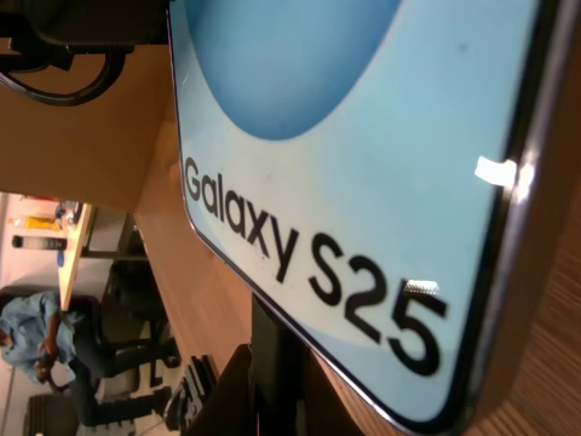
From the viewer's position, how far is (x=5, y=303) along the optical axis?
2.298 meters

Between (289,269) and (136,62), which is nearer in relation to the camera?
(289,269)

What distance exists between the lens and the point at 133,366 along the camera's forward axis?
87.41 inches

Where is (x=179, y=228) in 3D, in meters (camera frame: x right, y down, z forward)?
(-0.154, 0.014, 0.541)

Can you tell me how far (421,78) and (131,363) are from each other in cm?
250.5

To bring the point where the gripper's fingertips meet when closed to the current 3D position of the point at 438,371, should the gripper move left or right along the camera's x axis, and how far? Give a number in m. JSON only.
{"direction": "right", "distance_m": 0.020}

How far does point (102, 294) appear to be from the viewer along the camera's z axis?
2.320 metres

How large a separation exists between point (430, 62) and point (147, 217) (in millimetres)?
677

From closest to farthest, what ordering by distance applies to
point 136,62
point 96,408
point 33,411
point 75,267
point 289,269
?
point 289,269, point 136,62, point 75,267, point 96,408, point 33,411

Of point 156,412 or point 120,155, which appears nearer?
point 120,155

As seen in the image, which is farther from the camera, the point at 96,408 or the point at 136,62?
the point at 96,408

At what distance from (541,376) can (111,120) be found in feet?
2.103

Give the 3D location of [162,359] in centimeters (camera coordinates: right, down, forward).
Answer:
(-75.4, 83.2, 228.3)

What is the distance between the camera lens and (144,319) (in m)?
2.294

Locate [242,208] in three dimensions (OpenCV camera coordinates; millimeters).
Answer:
(-8, -2, 69)

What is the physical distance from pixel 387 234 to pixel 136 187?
721 mm

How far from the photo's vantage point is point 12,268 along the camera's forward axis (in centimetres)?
222.4

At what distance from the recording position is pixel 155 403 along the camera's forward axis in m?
2.287

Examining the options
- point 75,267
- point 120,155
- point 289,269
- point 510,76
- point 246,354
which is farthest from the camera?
point 75,267

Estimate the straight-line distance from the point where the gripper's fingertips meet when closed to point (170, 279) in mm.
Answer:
489

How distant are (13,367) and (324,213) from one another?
318.3 centimetres

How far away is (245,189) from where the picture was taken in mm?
67

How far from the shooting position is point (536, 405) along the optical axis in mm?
177

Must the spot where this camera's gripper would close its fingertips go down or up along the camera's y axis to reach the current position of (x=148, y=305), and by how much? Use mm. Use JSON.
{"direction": "down", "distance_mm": 465}

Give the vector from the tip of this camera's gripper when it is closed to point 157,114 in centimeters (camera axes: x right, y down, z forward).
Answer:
(-22.0, -20.9, 55.7)

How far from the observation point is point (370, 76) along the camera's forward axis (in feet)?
0.144

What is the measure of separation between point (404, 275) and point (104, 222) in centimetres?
233.5
